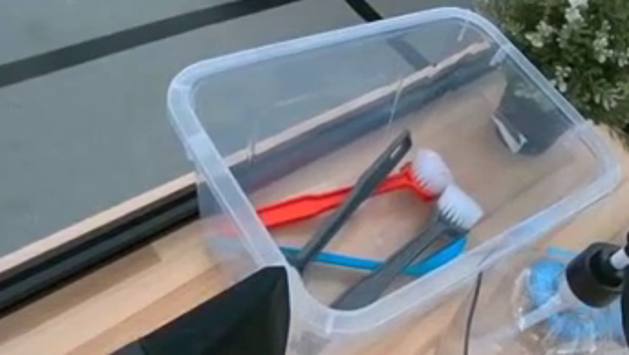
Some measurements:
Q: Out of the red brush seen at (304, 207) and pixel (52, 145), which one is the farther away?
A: Pixel (52, 145).
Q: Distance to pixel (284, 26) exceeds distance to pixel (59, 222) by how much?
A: About 0.58m.
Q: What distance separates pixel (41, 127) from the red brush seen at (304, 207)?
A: About 1.27m.
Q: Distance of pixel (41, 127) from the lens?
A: About 1.56m.
